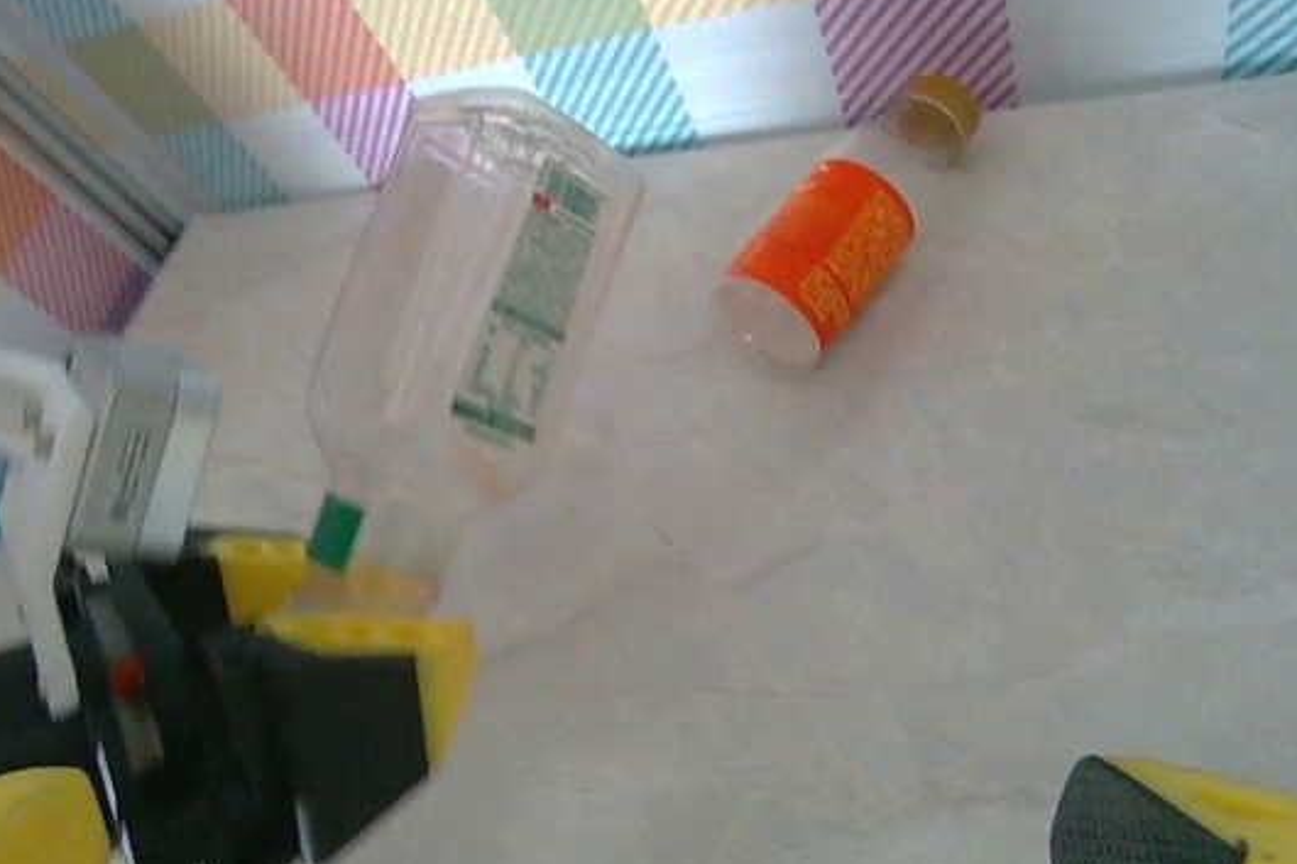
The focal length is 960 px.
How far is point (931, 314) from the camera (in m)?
0.441
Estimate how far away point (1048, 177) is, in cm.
45.2
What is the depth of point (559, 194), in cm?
24.5
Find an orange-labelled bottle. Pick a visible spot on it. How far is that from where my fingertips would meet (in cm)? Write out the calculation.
Where the fingertips would meet: pixel (578, 814), depth ≈ 9.3 cm
Orange-labelled bottle: pixel (833, 241), depth ≈ 42.1 cm
Forward = object depth - fingertip depth = 42.1 - 9.3 = 32.8 cm
Right of the fingertips ≈ 11.7 cm
Down from the fingertips ≈ -12.7 cm
Distance = √(forward² + right² + down²) = √(32.8² + 11.7² + (-12.7)²) = 37.1 cm
